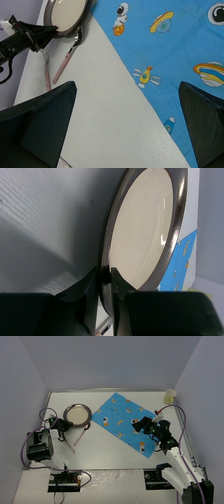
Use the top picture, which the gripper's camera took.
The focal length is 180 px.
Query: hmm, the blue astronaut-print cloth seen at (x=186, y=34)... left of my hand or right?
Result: right
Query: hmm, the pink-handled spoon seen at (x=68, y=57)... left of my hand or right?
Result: left
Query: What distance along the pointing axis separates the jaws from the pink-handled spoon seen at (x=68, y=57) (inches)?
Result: approximately 10.6 inches
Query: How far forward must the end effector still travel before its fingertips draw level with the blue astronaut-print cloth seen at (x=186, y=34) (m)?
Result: approximately 0.156 meters
